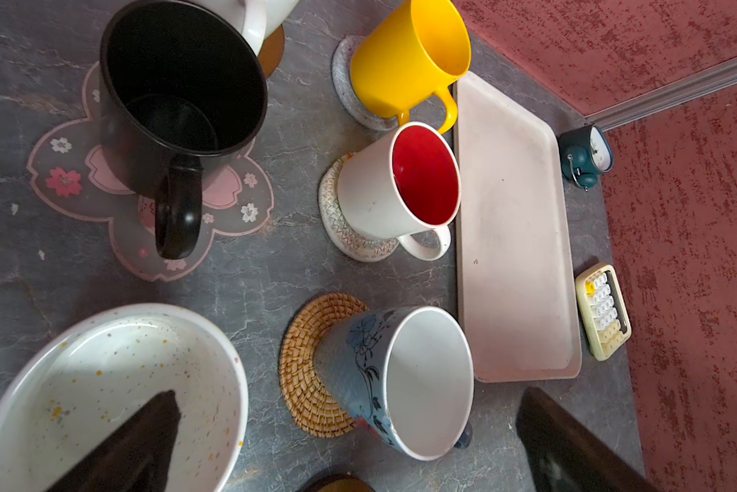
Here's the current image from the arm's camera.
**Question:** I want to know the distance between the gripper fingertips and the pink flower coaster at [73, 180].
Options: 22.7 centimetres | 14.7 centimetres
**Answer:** 22.7 centimetres

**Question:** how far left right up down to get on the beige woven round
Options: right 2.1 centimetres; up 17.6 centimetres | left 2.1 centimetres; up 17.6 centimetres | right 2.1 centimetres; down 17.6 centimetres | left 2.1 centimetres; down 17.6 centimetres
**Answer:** left 2.1 centimetres; down 17.6 centimetres

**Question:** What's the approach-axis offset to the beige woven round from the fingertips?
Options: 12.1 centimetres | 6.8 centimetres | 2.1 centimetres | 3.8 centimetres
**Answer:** 12.1 centimetres

